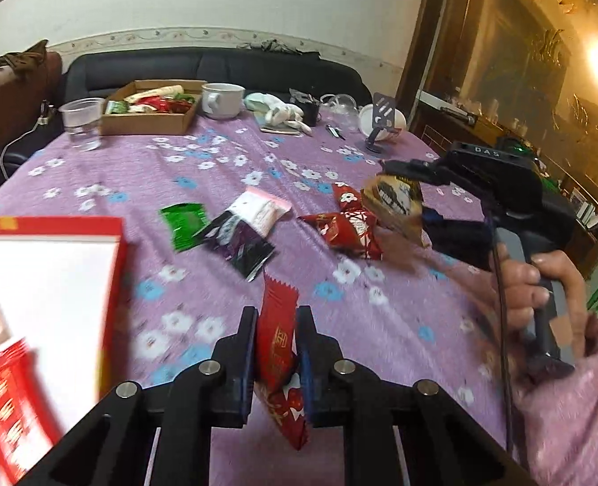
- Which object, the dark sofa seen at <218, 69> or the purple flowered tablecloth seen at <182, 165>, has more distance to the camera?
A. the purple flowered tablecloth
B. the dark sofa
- B
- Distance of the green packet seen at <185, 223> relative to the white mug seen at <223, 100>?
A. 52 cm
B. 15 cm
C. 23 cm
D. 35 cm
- D
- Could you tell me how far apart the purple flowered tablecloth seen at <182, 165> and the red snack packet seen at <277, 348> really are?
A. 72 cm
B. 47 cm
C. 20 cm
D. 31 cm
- D
